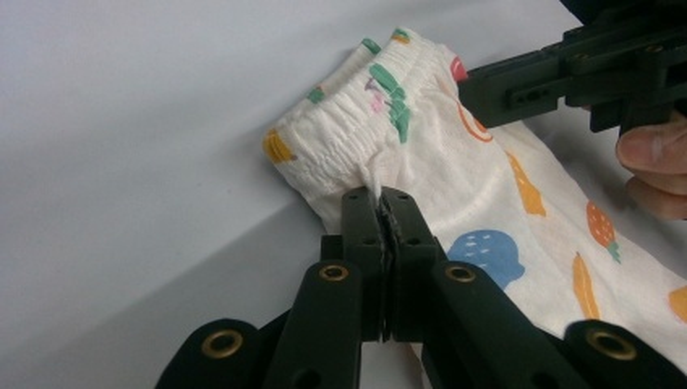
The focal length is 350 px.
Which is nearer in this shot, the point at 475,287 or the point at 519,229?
the point at 475,287

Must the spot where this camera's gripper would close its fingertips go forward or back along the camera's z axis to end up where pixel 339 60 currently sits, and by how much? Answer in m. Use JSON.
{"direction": "forward", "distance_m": 0.048}

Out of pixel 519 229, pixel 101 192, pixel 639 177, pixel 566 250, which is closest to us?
pixel 101 192

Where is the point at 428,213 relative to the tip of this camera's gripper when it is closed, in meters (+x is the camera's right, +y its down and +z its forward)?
(0.018, -0.002, 0.000)

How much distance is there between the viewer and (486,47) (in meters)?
0.23

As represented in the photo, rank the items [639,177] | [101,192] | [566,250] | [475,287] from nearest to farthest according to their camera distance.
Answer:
[475,287] < [101,192] < [566,250] < [639,177]

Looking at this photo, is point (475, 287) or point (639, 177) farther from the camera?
point (639, 177)

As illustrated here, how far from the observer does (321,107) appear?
9.9 cm

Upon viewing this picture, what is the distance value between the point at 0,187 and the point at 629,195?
0.30 metres

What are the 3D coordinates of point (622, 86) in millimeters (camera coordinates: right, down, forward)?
(107, -41, 133)

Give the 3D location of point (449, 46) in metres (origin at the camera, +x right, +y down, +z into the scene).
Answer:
(0.064, -0.090, 0.212)

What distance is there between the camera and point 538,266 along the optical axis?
0.12 metres

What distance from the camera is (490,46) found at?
23.4 centimetres

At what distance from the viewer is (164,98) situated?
11.6 cm

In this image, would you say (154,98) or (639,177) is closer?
(154,98)

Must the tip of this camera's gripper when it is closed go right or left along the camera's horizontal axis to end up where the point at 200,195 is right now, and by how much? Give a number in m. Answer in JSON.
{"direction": "left", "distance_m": 0.053}

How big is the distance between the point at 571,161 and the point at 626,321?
0.311 ft

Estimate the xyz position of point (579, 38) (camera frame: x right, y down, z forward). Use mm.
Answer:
(107, -71, 158)

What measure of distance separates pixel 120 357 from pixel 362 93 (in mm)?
93

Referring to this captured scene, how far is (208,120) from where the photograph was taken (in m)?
0.12

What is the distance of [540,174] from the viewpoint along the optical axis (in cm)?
17.6

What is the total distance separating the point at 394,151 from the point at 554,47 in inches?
4.04

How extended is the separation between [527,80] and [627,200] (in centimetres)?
13.0

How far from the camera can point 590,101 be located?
0.479ft

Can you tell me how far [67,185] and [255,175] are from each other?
0.05 m

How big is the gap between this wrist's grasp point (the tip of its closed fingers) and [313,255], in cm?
2.3

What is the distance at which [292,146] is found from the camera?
9.6cm
